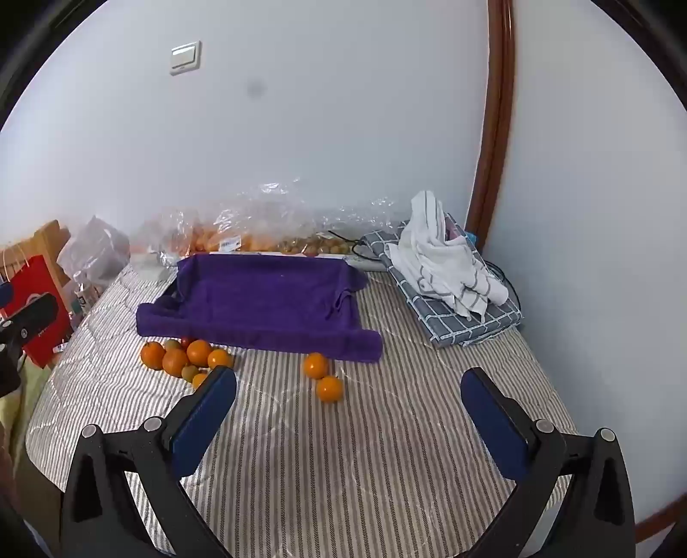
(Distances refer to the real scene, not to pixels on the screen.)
point-to-point distance pixel (235, 136)–pixel (247, 395): 22.1 in
point-to-point distance pixel (310, 345)–pixel (230, 465): 7.7 in
point-to-point distance pixel (258, 216)–pixel (401, 198): 13.0 in
pixel (258, 216) z-depth: 22.6 in
pixel (401, 198) distance to camera: 22.3 in
pixel (247, 395) depth value: 11.8 in
depth to pixel (235, 136): 20.1 in
depth to pixel (310, 345): 14.2 in
